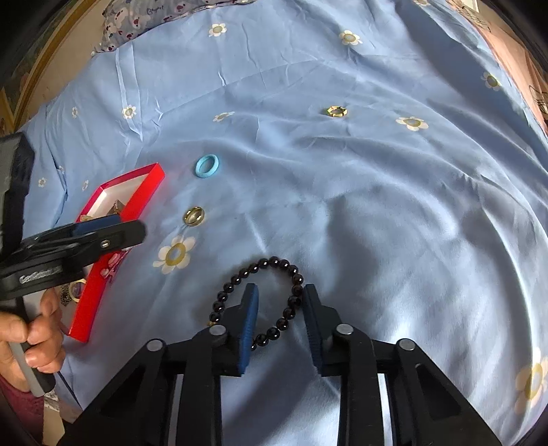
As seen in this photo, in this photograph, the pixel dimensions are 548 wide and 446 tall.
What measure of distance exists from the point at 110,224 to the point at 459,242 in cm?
30.4

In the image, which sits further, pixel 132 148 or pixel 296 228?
pixel 132 148

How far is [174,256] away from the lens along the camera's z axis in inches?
7.23

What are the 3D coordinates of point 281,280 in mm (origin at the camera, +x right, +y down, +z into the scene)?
(2, 30, 137)

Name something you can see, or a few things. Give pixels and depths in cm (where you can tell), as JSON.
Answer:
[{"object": "small gold ornament", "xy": [336, 112], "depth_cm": 26.2}, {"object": "black bead bracelet", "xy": [274, 264]}]

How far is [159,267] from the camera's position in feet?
0.59

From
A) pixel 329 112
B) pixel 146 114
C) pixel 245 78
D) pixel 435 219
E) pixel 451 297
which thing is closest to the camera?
pixel 451 297

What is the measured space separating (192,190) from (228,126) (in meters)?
0.15

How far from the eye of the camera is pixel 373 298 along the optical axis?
103 millimetres

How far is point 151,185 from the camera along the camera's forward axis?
0.893 feet

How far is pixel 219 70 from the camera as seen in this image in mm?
375

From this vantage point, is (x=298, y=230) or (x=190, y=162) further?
(x=190, y=162)

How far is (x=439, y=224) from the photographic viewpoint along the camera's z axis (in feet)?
0.40

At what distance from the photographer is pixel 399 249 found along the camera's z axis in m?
0.12

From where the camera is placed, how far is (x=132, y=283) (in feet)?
0.57

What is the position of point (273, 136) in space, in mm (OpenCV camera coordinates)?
(-6, -127, 252)

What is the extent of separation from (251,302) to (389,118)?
28.6 centimetres

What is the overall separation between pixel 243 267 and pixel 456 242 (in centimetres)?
15.9
